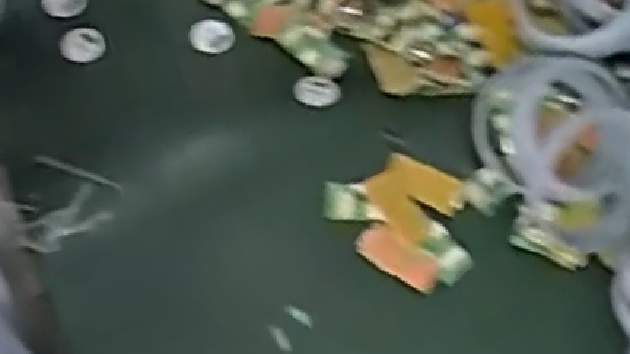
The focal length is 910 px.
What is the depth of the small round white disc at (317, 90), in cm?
40.0
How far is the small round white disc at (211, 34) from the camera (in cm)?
41.8
